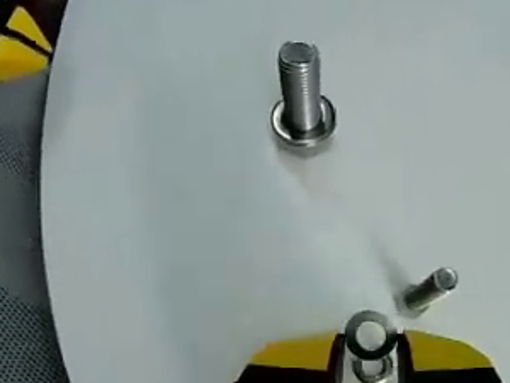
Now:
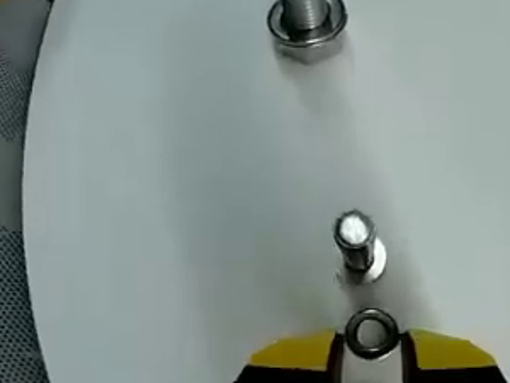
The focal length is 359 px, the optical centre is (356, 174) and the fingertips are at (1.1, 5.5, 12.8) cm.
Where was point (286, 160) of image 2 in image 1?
[295, 237]
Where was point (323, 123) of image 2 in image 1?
[322, 204]
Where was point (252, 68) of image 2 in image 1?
[257, 159]
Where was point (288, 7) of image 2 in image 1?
[289, 112]
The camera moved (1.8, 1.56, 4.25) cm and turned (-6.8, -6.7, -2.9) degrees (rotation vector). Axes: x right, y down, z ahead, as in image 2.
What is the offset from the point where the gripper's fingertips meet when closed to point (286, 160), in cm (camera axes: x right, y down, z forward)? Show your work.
Match in image 1: (295, 237)
Lens distortion: small
Without the rotation = (295, 237) rotated by (6.8, 6.7, 2.9) degrees = (336, 191)
Parallax in x = 336 − 286 = 50 px
Pixels from centre = 336 − 356 = -20 px
Depth = (focal length × move right − pixels from centre × move ahead) / parallax = (359 × 1.8 − (-20) × 4.25) / 50 = (646.2 − (-85)) / 50 = 731.2 / 50 = 14.6 cm
Right of the camera = (x − centre x) × depth / focal length = (286 − 356) × 14.6 / 359 = -2.8 cm
Down from the camera = (y − centre y) × depth / focal length = (160 − 174) × 14.6 / 359 = -0.6 cm
Offset = (right, down, depth) − fingertips = (-2.8, -0.6, 14.6) − (1.1, 5.5, 12.8) = (-3.9, -6.1, 1.8) cm
If I closed now, would that point be between the fingertips? no
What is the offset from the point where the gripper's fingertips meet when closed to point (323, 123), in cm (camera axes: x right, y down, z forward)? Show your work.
Match in image 1: (322, 204)
Lens distortion: small
Without the rotation = (322, 204) rotated by (6.8, 6.7, 2.9) degrees = (364, 161)
Parallax in x = 364 − 323 = 41 px
Pixels from centre = 364 − 356 = 8 px
Depth = (focal length × move right − pixels from centre × move ahead) / parallax = (359 × 1.8 − 8 × 4.25) / 41 = (646.2 − 34) / 41 = 612.2 / 41 = 14.9 cm
Right of the camera = (x − centre x) × depth / focal length = (323 − 356) × 14.9 / 359 = -1.4 cm
Down from the camera = (y − centre y) × depth / focal length = (123 − 174) × 14.9 / 359 = -2.1 cm
Offset = (right, down, depth) − fingertips = (-1.4, -2.1, 14.9) − (1.1, 5.5, 12.8) = (-2.5, -7.6, 2.1) cm
If I closed now, would that point be between the fingertips? no
